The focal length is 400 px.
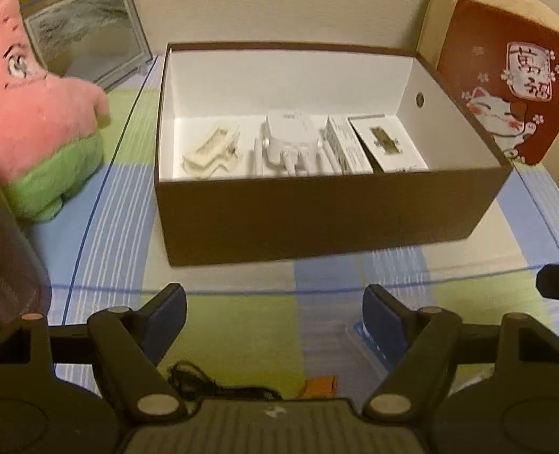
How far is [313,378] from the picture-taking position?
0.311 m

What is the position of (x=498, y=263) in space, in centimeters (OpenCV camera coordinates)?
(25.9, 4.8, 41.7)

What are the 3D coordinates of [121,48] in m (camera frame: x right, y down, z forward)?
(-0.248, -0.275, 0.536)

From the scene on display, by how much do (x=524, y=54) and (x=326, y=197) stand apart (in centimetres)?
37.1

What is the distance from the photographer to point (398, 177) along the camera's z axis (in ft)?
1.047

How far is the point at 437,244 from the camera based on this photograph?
0.427 metres

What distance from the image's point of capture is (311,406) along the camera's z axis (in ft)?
0.207

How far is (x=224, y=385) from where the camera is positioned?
1.014 feet

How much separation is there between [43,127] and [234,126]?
25.9 cm

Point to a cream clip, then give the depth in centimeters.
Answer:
[214,152], 45.4 centimeters

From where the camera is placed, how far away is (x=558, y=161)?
0.959 metres

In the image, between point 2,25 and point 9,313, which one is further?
point 2,25

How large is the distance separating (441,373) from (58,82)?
0.411m

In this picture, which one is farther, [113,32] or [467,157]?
[113,32]

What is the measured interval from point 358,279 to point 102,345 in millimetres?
332

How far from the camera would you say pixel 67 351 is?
3.37 inches

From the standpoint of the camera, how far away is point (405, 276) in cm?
39.7

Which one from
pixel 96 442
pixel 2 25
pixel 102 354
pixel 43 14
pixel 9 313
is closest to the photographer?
pixel 96 442

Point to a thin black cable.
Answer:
[206,384]
